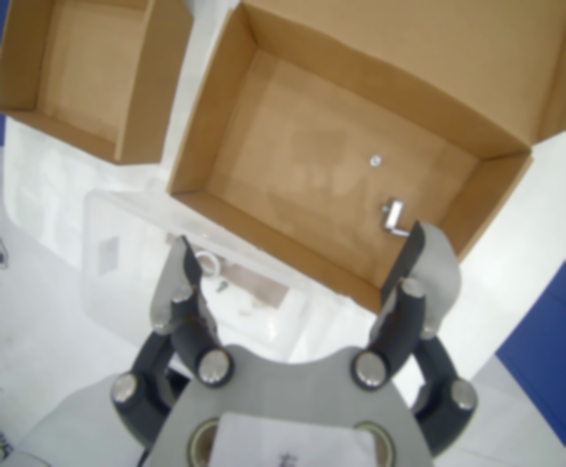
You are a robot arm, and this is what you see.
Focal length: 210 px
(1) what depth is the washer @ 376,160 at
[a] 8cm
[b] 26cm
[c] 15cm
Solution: b
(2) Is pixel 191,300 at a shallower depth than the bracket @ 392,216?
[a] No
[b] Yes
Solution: b
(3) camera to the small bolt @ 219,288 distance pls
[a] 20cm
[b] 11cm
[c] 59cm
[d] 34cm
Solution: d
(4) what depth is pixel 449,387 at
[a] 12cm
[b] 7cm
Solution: b
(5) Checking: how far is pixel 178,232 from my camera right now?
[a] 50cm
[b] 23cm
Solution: b
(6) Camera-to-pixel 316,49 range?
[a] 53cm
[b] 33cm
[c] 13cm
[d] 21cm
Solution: d
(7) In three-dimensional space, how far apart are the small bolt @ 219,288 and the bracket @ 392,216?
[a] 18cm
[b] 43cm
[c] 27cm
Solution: c
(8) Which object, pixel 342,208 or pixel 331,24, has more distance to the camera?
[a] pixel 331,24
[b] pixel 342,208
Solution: b
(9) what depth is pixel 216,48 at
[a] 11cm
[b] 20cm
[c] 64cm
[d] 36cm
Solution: b
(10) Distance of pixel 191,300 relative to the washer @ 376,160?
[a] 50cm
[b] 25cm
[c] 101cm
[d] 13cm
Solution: b
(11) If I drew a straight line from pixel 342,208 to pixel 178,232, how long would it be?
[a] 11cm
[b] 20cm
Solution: b
